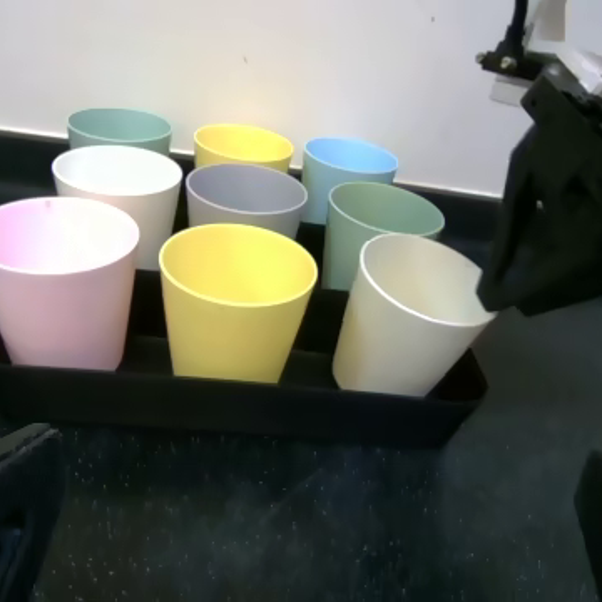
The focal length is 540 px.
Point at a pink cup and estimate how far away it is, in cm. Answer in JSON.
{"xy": [56, 276], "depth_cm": 23.4}
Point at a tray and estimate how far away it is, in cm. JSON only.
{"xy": [223, 402], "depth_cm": 27.5}
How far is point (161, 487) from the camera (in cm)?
25.8
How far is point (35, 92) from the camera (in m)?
0.445
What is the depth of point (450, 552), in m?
0.253
